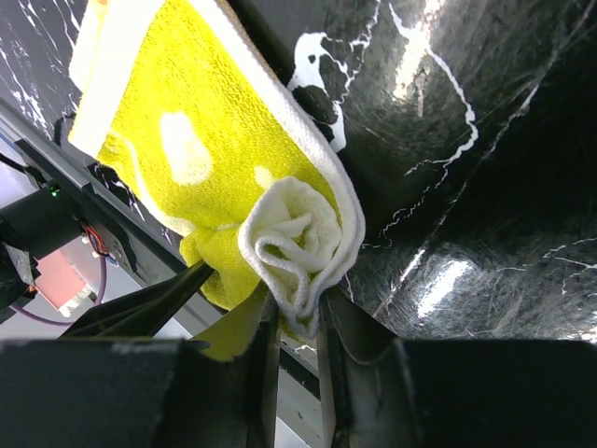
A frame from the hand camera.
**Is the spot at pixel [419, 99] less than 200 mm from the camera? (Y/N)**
Y.

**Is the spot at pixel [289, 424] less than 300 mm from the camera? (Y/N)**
N.

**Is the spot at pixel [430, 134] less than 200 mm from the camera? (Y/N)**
Y.

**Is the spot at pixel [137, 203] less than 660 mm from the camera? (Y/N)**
Y.

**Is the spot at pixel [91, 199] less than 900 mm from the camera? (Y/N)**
Y.

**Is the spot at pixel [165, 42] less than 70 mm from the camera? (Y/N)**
N.

